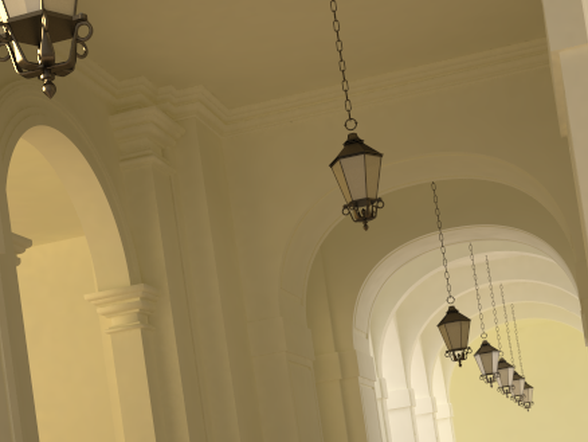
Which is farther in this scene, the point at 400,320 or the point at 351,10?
the point at 400,320

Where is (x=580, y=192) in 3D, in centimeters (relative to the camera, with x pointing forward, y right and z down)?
(544, 130, -12)

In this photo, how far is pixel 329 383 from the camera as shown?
18.6 m

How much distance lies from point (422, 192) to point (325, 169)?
15.0ft

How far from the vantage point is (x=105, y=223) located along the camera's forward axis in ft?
41.6

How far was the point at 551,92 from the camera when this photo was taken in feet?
46.5

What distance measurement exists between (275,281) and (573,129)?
932cm

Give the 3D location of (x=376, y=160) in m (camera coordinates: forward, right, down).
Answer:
(10.78, 0.74, -0.52)

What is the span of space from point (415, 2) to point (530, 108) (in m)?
2.37

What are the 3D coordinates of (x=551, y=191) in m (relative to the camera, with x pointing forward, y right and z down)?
(13.95, 2.99, -0.32)

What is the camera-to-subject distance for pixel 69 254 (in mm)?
20322

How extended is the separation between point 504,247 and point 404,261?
4435mm

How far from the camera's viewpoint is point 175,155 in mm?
14147

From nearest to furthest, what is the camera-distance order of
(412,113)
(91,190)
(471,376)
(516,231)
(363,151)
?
(363,151) < (91,190) < (412,113) < (516,231) < (471,376)

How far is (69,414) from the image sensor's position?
1978 centimetres

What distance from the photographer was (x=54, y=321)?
20159 millimetres

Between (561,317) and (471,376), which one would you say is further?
(471,376)

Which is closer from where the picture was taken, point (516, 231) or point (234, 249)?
point (234, 249)

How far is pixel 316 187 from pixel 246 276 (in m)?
1.37

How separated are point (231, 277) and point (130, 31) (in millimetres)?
3325

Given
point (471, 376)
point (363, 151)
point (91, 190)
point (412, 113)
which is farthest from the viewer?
point (471, 376)

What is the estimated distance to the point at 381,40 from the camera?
13.5 metres

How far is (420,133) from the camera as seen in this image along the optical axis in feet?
47.5
